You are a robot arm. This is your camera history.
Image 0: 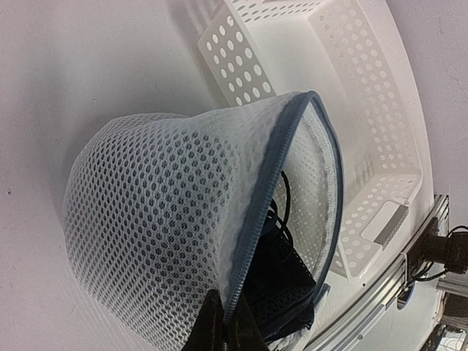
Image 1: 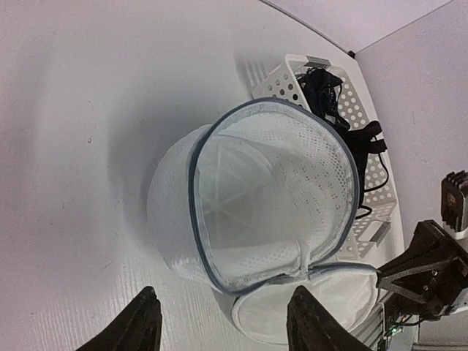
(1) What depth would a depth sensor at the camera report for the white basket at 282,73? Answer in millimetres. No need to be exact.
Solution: 299 mm
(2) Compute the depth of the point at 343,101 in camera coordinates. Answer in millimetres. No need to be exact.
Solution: 429 mm
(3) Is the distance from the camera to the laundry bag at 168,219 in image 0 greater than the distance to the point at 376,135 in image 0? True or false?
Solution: false
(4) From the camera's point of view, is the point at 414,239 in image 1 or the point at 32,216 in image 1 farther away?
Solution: the point at 414,239 in image 1
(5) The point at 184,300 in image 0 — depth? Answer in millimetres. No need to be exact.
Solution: 102 mm
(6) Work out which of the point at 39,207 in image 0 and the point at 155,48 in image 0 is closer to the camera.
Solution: the point at 39,207 in image 0
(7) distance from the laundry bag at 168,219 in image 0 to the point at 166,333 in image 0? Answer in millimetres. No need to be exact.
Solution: 64 mm
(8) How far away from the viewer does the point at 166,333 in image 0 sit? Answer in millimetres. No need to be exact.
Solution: 109 mm
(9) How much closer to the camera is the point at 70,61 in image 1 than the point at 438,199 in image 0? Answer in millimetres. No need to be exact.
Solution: 302 mm
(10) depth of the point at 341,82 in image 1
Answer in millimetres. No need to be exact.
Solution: 384 mm
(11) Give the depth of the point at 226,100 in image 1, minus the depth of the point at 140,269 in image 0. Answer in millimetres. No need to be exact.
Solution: 209 mm
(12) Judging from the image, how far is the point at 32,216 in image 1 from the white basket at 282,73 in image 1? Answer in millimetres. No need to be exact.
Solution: 319 mm
